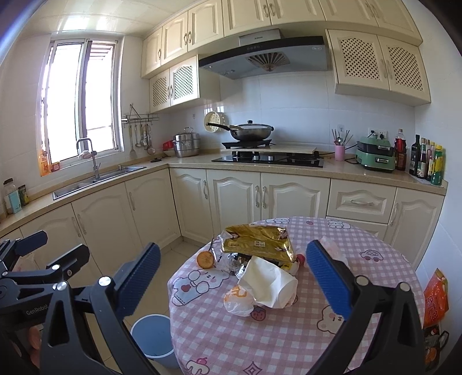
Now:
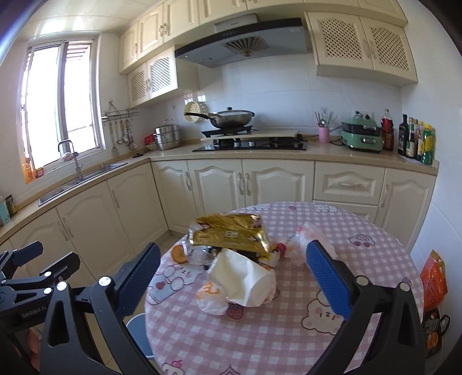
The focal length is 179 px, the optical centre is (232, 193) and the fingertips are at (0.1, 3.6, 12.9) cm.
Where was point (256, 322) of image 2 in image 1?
[277, 323]
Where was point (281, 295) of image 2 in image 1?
[299, 301]
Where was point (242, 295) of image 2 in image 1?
[269, 298]
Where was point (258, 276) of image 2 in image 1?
[285, 281]
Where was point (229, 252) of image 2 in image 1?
[258, 260]
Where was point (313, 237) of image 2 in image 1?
[329, 250]
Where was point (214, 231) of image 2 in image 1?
[244, 240]
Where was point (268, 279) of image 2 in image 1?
[292, 284]
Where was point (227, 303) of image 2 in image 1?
[252, 305]
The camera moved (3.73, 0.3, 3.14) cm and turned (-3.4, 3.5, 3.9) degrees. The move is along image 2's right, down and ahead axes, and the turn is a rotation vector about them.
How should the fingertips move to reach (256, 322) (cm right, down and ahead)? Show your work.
Match in image 1: (277, 323)
Lens distortion: too large to triangulate
Estimated depth: about 21.2 cm
Right of the camera: about 3.5 cm
Down from the camera: about 19.2 cm
Offset = (right, down, depth) - fingertips = (3.5, 19.2, 21.2) - (0.1, 3.6, 12.9) = (3.4, 15.6, 8.3) cm
Between the fingers? no
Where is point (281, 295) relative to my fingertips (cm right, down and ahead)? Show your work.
Match in image 1: (299, 301)
Lens distortion: too large to triangulate
Estimated depth: about 25.3 cm
Right of the camera: about 8.1 cm
Down from the camera: about 17.1 cm
Offset = (right, down, depth) - fingertips = (8.1, 17.1, 25.3) - (0.1, 3.6, 12.9) = (8.0, 13.5, 12.4) cm
Between the fingers? no
